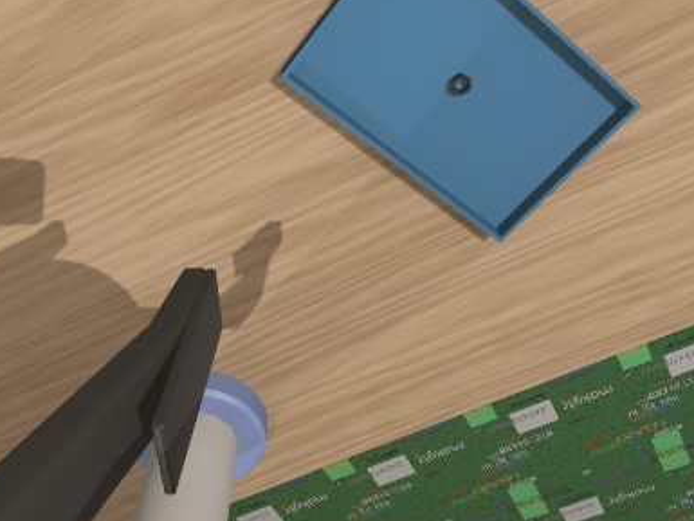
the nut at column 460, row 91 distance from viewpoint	13.7 inches
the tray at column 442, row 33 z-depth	13.2 inches
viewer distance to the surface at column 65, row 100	13.9 inches
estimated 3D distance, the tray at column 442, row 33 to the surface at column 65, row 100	7.8 inches
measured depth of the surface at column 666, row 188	15.3 inches
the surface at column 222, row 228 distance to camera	15.6 inches
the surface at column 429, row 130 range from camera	14.3 inches
